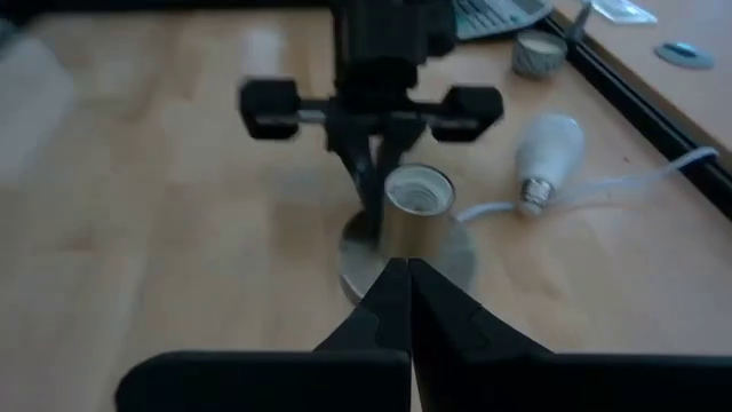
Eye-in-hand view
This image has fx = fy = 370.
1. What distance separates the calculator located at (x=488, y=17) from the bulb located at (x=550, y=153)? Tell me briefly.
Estimated: 32.6 centimeters.
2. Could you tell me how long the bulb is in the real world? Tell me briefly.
7.4 centimeters, roughly.
